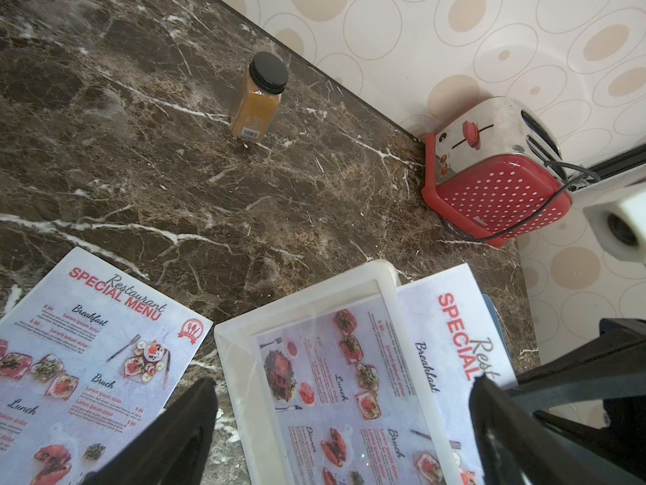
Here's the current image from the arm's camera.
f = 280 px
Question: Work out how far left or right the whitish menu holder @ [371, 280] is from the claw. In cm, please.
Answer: Right by 1.9 centimeters

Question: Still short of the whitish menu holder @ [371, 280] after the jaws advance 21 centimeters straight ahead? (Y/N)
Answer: N

